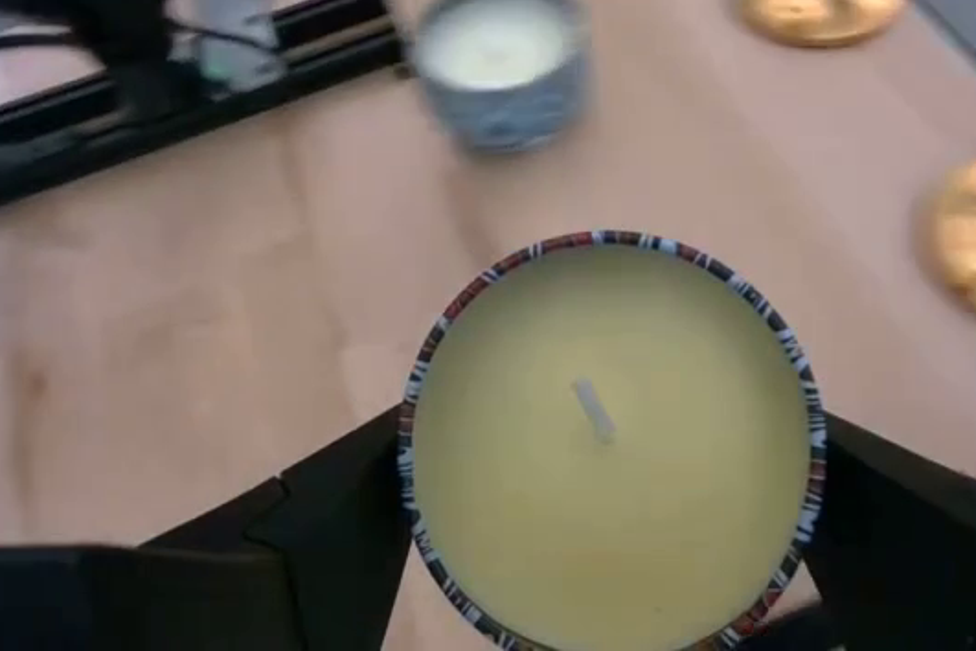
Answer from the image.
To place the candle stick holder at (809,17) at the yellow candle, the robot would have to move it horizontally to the left in the image.
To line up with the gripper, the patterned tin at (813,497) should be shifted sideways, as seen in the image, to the left.
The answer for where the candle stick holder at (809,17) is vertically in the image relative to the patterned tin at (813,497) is up.
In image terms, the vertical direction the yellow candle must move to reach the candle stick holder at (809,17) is up.
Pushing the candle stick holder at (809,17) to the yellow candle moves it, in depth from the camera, closer
